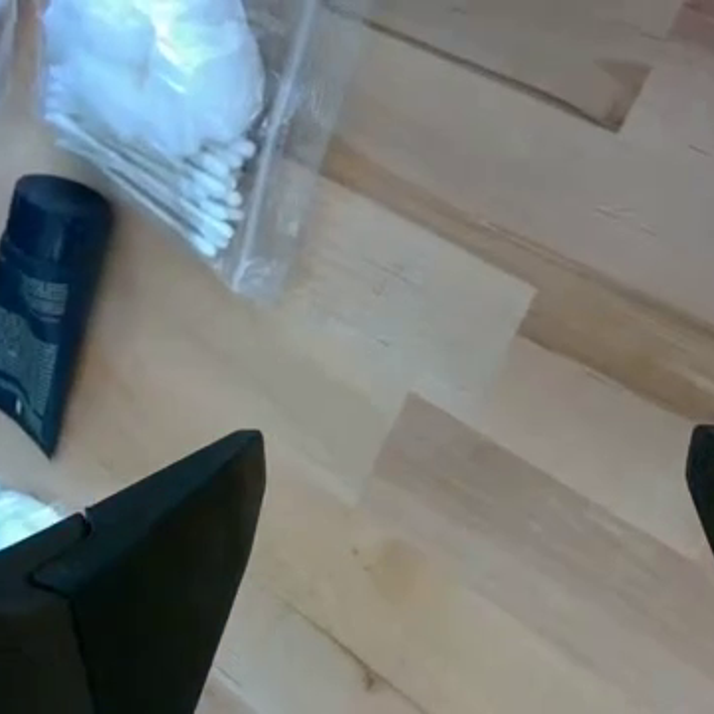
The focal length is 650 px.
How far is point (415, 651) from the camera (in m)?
0.20
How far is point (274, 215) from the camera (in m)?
0.20
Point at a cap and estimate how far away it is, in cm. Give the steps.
Location: (58, 231)
Edges: (50, 260), (69, 181)
Size in pixels = √((69 − 50)² + (260 − 181)²) = 81 px
Physical size ≈ 2.7 cm
Distance from the camera = focal length × physical size / size in pixels = 650 × 2.7 / 81 = 21.7 cm
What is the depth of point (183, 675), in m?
0.08
